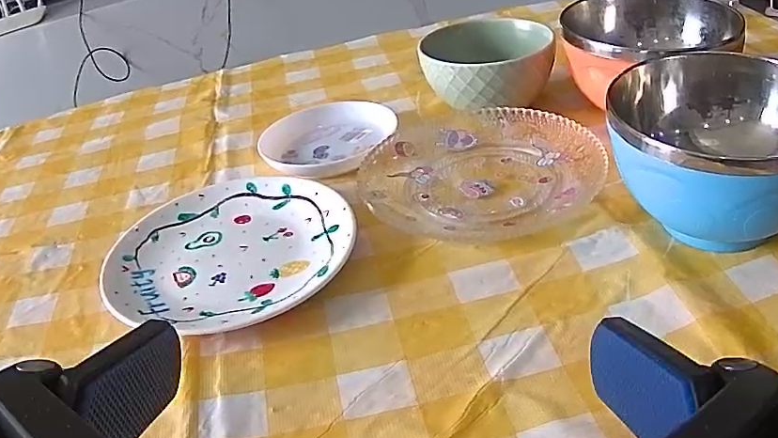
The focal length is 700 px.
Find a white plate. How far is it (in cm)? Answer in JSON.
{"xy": [226, 256], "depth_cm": 36.8}
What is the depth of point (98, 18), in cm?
150.0
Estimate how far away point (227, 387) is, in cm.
28.7
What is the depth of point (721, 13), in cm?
42.3
